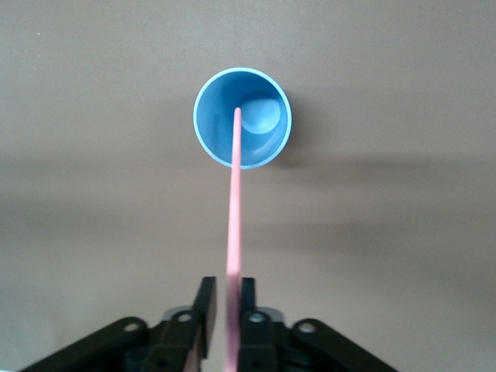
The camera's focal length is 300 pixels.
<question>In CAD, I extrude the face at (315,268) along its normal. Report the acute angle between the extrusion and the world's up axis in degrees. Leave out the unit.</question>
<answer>0</answer>
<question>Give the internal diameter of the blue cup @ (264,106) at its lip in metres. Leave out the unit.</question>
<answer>0.071</answer>
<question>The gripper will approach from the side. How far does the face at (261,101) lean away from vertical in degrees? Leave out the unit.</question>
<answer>85</answer>
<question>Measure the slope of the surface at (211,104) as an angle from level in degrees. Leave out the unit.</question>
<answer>78</answer>
